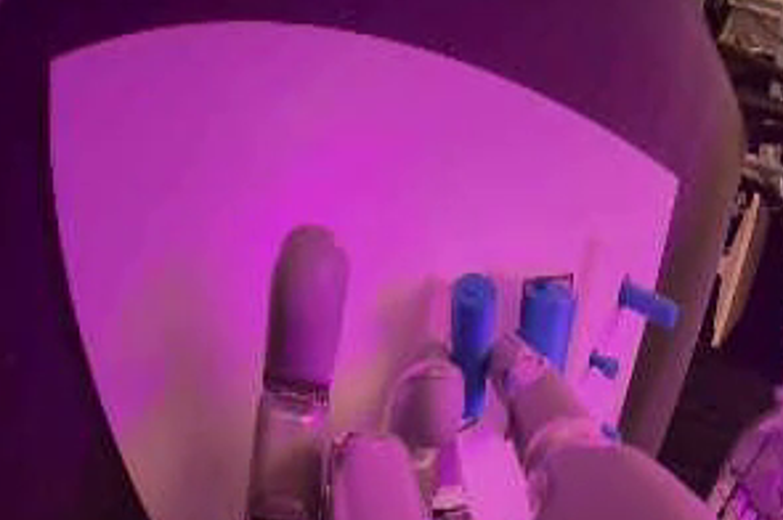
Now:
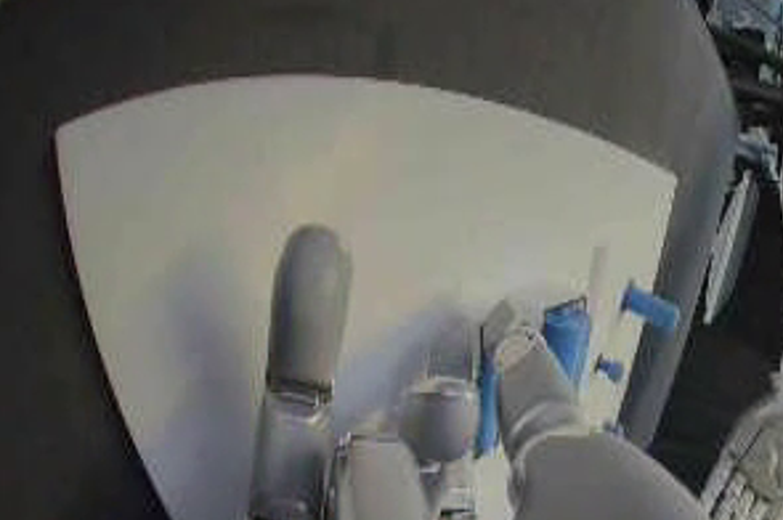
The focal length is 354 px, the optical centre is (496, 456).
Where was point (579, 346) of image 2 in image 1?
[565, 323]
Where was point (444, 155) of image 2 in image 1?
[433, 117]
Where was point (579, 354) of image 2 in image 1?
[566, 333]
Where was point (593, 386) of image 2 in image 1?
[588, 382]
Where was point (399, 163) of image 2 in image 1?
[387, 119]
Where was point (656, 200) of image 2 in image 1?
[657, 199]
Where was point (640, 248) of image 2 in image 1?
[639, 246]
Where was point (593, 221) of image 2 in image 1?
[589, 208]
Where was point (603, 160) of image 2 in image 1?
[600, 148]
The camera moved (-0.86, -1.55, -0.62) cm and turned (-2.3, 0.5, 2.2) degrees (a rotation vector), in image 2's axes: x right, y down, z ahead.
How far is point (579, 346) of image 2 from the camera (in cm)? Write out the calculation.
Same point in image 1: (565, 323)
Lens distortion: too large to triangulate
Depth by eye ≈ 16.1 cm
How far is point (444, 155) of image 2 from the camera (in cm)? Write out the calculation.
Same point in image 1: (433, 117)
Lens distortion: too large to triangulate
Depth by eye ≈ 10.2 cm
